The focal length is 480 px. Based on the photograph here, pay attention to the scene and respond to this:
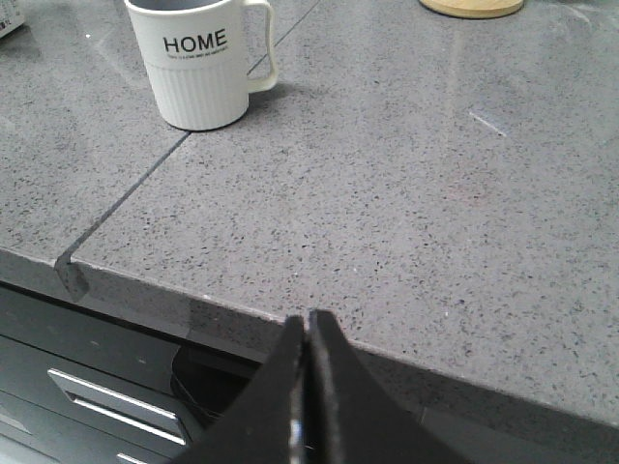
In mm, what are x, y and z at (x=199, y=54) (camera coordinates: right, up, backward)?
(-77, 119, -344)

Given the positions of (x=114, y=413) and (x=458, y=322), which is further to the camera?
(x=114, y=413)

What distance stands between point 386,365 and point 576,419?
3.40 inches

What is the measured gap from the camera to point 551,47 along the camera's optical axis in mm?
479

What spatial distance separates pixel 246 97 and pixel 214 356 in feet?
0.69

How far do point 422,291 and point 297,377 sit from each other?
0.19 m

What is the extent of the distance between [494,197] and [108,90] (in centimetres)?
35.5

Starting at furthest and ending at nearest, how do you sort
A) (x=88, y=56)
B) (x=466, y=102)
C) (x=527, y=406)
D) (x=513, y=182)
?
(x=88, y=56) → (x=466, y=102) → (x=513, y=182) → (x=527, y=406)

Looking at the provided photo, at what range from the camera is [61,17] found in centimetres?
59.2

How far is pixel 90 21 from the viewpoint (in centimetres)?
57.7

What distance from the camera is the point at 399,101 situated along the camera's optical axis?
0.42 meters

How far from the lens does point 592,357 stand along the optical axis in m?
0.23

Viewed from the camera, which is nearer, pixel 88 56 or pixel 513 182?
pixel 513 182

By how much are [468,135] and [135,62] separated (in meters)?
0.34

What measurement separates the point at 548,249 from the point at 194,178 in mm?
239

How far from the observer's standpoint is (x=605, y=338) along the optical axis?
0.24 m

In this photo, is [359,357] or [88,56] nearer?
[359,357]

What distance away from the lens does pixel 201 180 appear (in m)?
0.35

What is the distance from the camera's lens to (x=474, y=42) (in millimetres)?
495

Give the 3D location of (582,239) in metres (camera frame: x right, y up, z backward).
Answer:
(0.166, -0.011, -0.289)

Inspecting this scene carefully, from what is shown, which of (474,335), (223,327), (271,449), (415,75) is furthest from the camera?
(415,75)

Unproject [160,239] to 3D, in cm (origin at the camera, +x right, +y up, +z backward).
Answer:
(-9.3, -1.2, -30.4)

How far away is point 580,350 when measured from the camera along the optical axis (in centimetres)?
23.6
